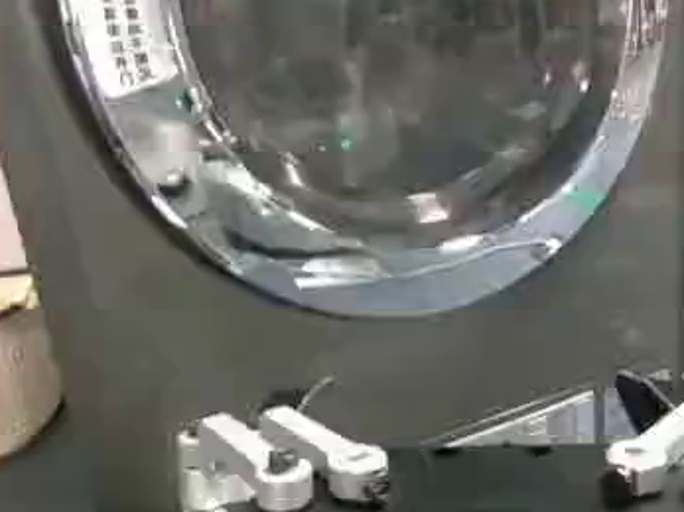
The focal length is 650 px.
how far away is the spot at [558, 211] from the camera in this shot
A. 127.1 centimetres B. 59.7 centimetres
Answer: B
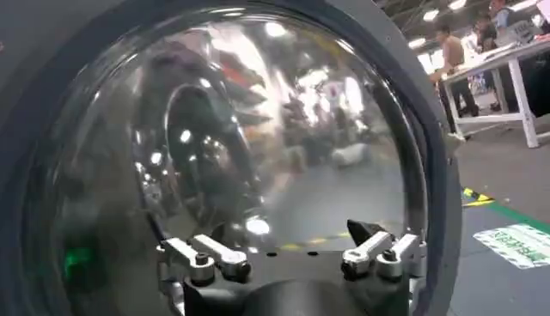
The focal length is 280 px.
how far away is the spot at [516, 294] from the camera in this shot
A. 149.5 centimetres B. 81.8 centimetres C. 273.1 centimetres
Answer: B
